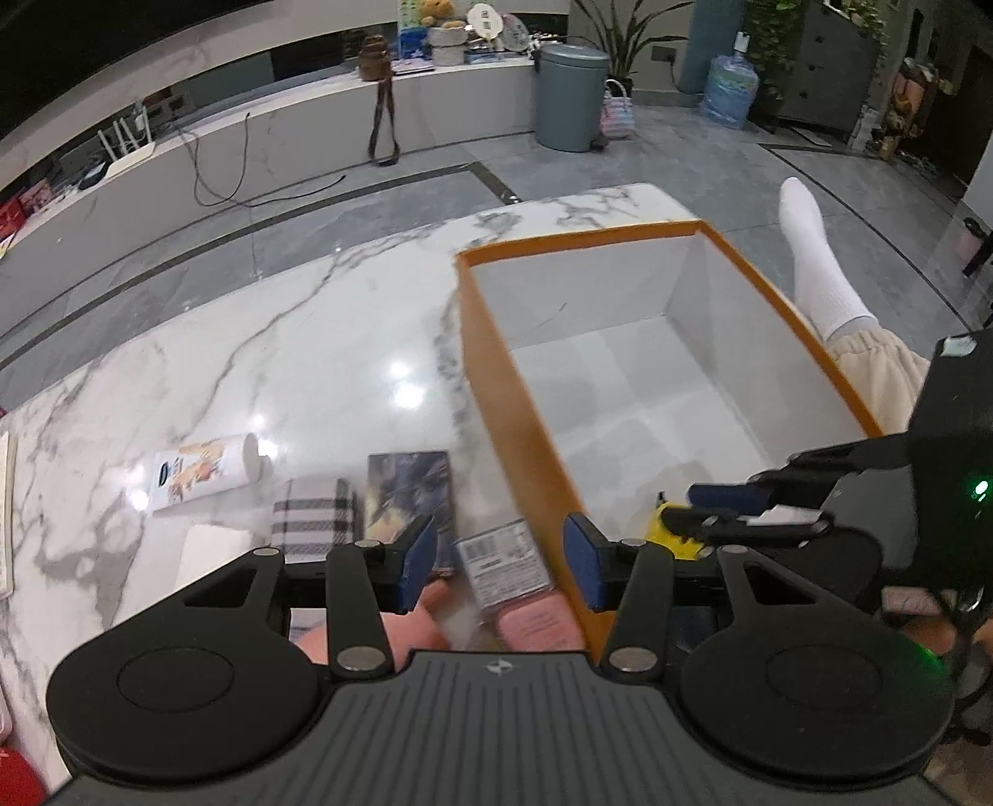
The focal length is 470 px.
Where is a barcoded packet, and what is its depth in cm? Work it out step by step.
Position in the image: (503, 562)
Opposite edges: (468, 580), (539, 552)
Size in pixels = sqrt((539 - 468)**2 + (580 - 552)**2) = 76 px
True size ~ 4.2 cm
Distance = focal length * true size / size in pixels = 470 * 4.2 / 76 = 26.0 cm
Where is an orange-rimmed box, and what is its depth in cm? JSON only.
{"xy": [528, 428], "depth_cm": 23.8}
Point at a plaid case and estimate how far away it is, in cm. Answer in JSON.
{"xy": [314, 518], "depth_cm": 28.4}
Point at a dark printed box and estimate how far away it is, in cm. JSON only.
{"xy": [407, 490], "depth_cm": 29.6}
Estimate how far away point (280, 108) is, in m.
1.107
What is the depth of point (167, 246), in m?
1.180
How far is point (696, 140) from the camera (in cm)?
169.8
